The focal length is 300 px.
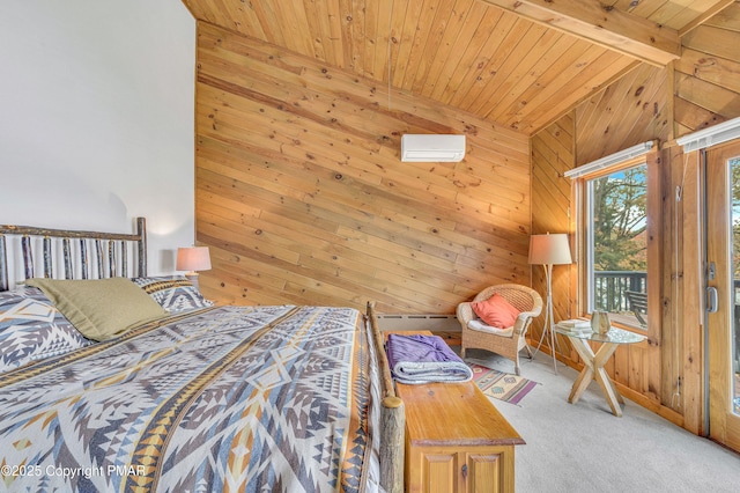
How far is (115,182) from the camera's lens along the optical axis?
2482 millimetres

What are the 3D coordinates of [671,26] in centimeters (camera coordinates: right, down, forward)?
(206, -151, 204)

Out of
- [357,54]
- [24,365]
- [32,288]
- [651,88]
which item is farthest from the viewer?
[357,54]

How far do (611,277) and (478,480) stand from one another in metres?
2.58

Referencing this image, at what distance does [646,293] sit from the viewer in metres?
2.40

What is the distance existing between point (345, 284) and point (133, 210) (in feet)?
7.29

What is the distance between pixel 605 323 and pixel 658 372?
53 cm

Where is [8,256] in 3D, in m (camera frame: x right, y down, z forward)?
(-2.15, 0.06, 1.78)

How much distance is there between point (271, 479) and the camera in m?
0.82

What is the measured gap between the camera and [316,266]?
3678 millimetres

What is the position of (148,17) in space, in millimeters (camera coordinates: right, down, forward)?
(-2118, -2184, 2857)

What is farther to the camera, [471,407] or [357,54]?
[357,54]

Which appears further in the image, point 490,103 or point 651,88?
point 490,103

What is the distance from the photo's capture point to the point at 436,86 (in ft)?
11.0

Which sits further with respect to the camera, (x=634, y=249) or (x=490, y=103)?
(x=490, y=103)

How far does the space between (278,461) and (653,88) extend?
3.36 meters

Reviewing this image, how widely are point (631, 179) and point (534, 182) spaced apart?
3.53 ft

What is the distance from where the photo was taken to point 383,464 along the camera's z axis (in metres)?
0.92

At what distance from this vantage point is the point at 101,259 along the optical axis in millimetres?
2352

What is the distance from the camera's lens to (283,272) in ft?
12.1

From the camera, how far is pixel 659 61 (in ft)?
7.07

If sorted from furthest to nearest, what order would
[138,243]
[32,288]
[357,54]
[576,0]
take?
1. [357,54]
2. [138,243]
3. [576,0]
4. [32,288]

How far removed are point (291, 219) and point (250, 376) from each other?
8.98 ft
